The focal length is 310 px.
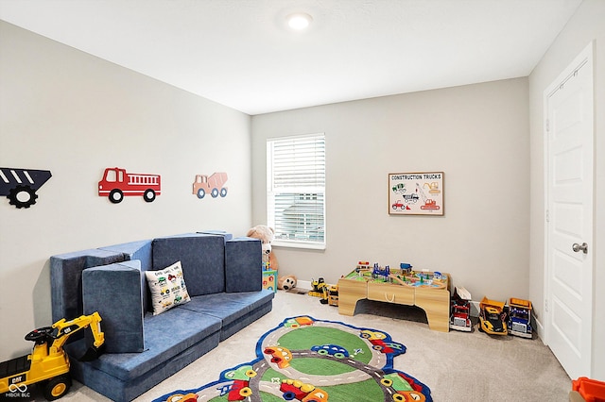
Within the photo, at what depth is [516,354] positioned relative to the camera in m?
2.68

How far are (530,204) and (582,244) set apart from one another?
136 cm

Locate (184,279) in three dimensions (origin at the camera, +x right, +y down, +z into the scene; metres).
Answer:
(-1.28, 0.86, 3.37)

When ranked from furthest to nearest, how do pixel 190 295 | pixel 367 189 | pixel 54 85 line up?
pixel 367 189
pixel 190 295
pixel 54 85

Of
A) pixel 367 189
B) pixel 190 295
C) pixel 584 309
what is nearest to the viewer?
pixel 584 309

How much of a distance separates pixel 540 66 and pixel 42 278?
4.71 m

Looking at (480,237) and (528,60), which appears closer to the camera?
(528,60)

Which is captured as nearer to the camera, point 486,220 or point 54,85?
point 54,85

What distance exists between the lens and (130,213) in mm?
3137

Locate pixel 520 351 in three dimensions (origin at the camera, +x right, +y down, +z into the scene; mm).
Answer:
(1923, 1330, 2727)

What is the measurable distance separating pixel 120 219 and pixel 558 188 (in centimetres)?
393

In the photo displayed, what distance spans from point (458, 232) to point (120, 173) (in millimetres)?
3703

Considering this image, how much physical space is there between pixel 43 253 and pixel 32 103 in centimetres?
117

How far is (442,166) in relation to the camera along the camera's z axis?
369cm

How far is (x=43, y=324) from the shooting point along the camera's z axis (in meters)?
2.44

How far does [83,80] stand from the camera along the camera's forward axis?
270 cm

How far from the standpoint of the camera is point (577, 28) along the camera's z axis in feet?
6.95

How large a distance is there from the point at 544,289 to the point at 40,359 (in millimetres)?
4007

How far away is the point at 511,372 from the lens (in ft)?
7.89

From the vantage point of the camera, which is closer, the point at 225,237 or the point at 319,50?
the point at 319,50

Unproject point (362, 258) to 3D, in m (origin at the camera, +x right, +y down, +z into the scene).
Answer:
(0.81, 0.77, 4.16)

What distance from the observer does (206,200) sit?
4086 mm

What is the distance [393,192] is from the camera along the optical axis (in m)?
3.92
